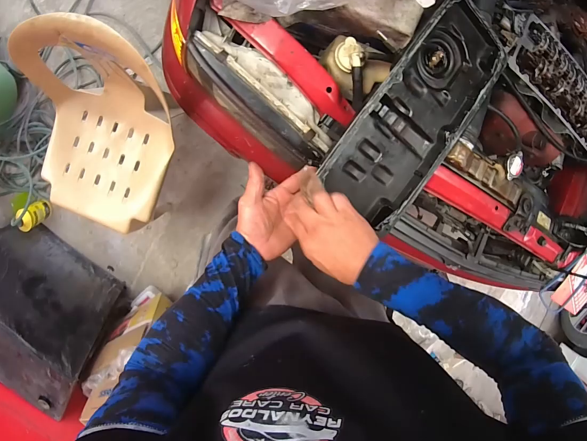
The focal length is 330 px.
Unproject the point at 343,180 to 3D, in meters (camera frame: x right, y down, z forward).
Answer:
(0.075, -0.060, 0.488)

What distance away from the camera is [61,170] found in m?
0.73

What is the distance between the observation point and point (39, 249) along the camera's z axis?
38.63 inches

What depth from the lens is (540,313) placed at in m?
1.85

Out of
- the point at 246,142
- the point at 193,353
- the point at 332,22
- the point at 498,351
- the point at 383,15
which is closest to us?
the point at 498,351

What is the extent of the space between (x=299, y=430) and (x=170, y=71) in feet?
2.09

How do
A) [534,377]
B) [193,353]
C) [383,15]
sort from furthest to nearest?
[383,15]
[193,353]
[534,377]

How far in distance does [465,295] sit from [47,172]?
39.32 inches

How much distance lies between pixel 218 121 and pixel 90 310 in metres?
0.83

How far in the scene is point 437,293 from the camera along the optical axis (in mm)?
349

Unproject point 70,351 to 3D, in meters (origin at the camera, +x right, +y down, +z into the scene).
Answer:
(-0.656, 0.389, 0.743)

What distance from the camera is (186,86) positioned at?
22.75 inches

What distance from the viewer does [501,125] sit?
2.130ft

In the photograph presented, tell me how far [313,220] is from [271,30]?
11.73 inches

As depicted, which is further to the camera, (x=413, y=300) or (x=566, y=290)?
(x=566, y=290)

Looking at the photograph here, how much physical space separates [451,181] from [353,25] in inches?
12.87

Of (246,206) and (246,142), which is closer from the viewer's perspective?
(246,206)

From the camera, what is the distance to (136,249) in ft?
4.01

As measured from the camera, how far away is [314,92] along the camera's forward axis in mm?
474

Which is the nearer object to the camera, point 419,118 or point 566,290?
point 419,118

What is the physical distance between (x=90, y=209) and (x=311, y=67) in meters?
0.69

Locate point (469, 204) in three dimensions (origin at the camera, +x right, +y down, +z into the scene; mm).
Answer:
(339, -29, 569)

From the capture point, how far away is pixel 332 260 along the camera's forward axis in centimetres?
39.5
